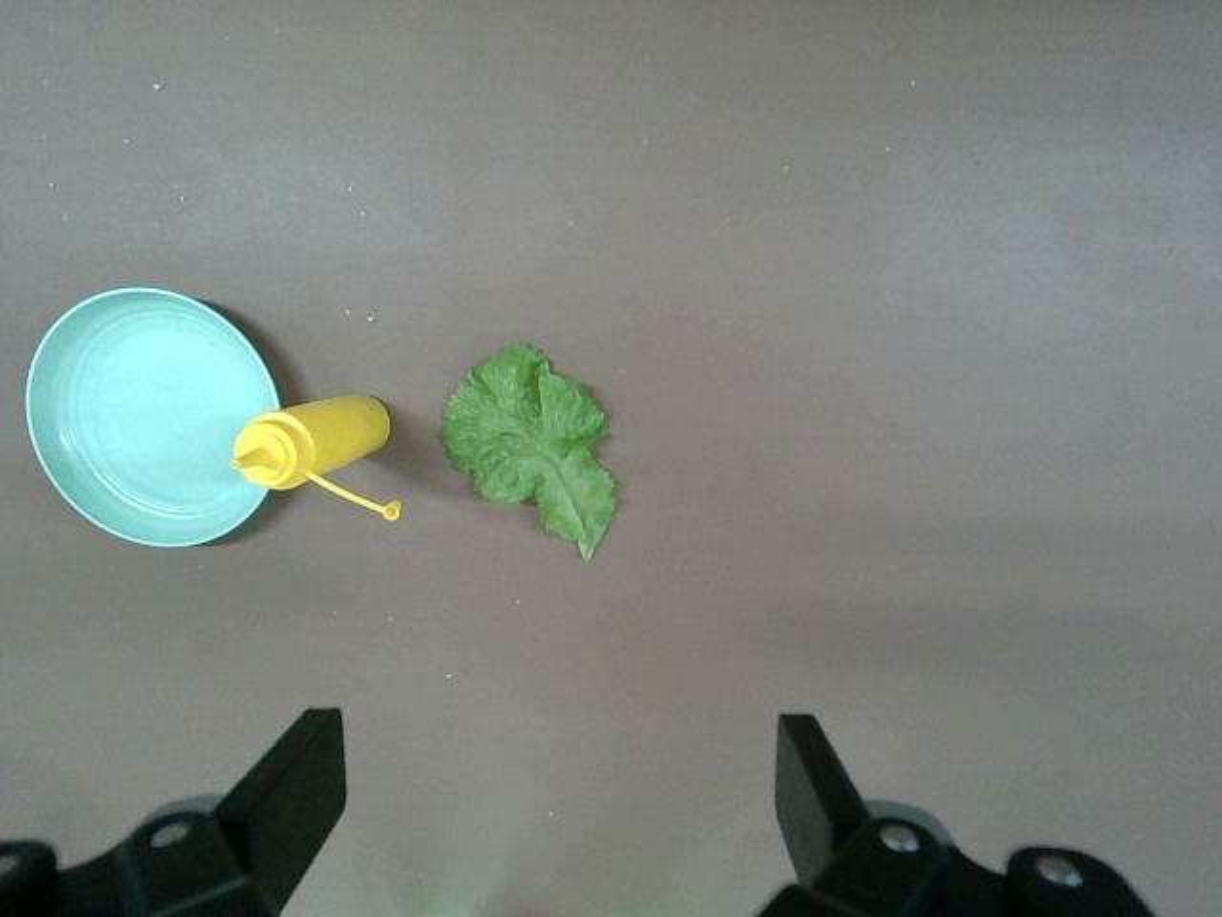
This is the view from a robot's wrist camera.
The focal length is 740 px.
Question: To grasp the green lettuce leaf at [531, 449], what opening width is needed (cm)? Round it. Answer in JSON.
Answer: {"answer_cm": 11}

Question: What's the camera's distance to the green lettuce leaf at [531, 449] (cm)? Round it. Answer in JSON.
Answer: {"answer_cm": 56}

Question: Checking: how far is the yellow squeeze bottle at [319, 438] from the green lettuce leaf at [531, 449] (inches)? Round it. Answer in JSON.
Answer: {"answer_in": 6}

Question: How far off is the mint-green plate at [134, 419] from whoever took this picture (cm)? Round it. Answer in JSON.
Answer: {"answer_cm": 58}

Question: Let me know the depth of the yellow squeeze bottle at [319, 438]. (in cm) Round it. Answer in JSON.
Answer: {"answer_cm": 46}

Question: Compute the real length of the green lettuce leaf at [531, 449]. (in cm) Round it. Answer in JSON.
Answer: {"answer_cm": 15}

